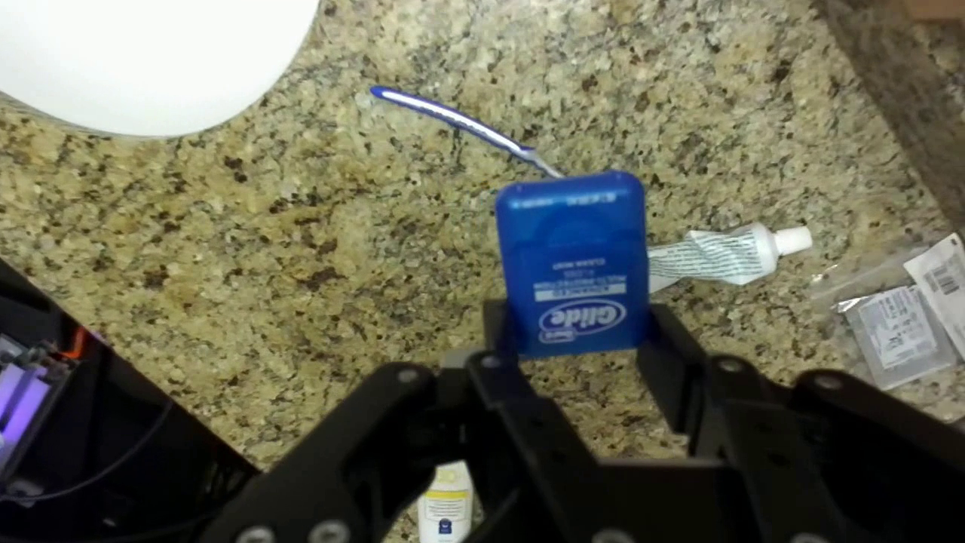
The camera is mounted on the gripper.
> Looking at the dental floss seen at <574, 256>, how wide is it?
approx. 4.1 cm
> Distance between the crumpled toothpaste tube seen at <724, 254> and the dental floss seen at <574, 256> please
approx. 24.7 cm
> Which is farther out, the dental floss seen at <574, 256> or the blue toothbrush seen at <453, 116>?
the blue toothbrush
